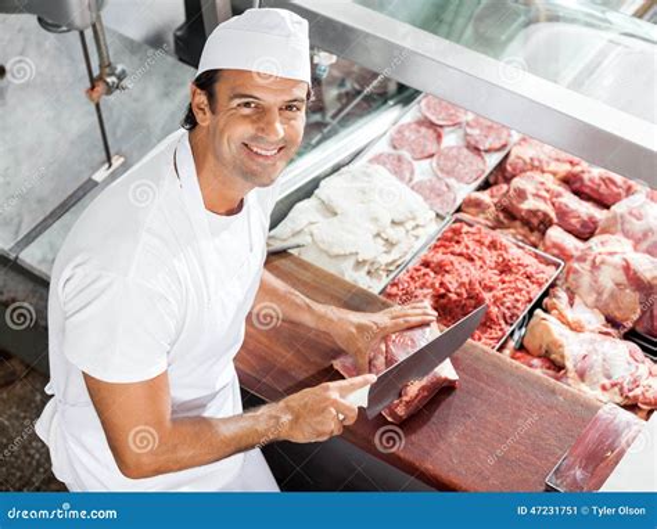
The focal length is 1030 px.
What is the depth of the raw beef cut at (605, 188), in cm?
353.1
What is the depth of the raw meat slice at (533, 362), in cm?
314.5
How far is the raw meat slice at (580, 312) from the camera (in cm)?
323.0
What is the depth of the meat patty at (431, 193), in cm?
358.4
